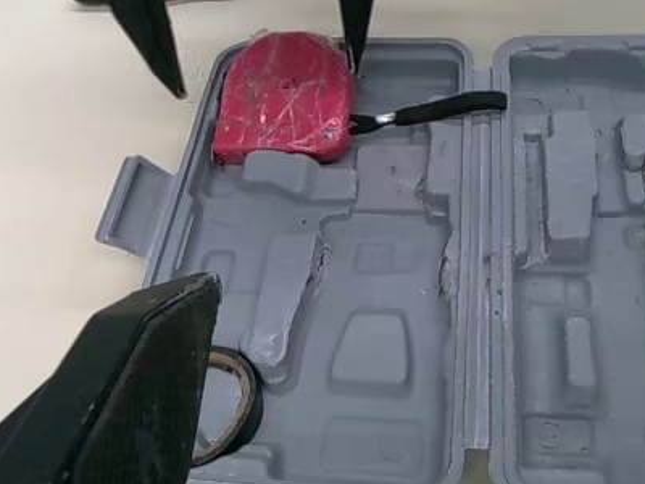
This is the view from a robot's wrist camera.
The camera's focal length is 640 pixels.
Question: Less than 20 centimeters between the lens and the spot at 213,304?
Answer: Yes

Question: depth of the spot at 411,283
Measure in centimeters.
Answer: Maybe 23.6 centimeters.

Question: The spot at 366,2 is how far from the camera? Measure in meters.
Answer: Close to 0.253 meters.

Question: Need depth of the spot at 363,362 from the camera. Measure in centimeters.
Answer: The depth is 22.4 centimeters.

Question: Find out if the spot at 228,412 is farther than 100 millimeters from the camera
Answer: Yes

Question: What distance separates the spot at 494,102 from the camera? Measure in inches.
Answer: Roughly 9.9 inches from the viewpoint.

